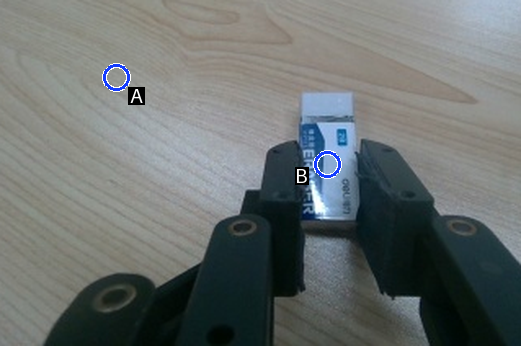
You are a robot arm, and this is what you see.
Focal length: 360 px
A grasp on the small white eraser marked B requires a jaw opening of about 1.3 cm.
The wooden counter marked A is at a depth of 13.7 cm.
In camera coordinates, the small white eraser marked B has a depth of 9.1 cm.
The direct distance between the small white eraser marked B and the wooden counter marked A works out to 9.6 cm.
